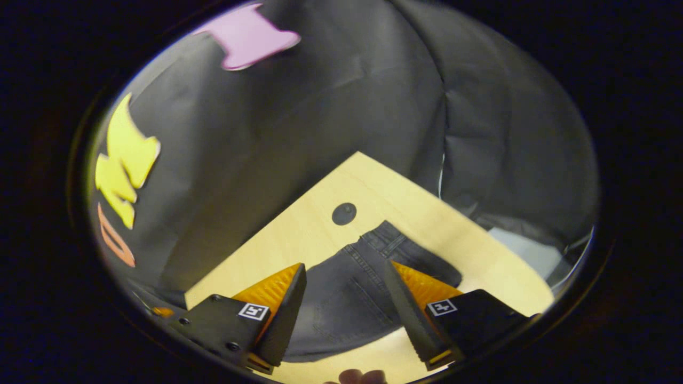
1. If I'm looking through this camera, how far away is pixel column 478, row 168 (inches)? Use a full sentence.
The distance from the camera to pixel column 478, row 168 is 22.7 in.
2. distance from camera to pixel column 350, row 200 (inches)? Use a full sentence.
The z-distance from the camera to pixel column 350, row 200 is 14.6 in.
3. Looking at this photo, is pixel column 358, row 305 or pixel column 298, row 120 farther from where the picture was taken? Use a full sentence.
Between pixel column 358, row 305 and pixel column 298, row 120, the object deeper in the scene is pixel column 298, row 120.
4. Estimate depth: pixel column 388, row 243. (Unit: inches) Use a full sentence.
The z-distance from the camera to pixel column 388, row 243 is 9.3 in.
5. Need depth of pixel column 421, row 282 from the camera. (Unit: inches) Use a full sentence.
In camera coordinates, pixel column 421, row 282 has a depth of 3.8 in.
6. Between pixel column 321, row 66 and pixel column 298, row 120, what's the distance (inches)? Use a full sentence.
A string stretched from pixel column 321, row 66 to pixel column 298, row 120 would measure 6.1 in.
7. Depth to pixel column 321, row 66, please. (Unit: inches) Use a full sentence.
Measured from the camera, pixel column 321, row 66 is 10.7 in away.
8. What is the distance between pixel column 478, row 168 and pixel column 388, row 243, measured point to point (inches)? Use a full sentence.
A string stretched from pixel column 478, row 168 to pixel column 388, row 243 would measure 26.5 in.
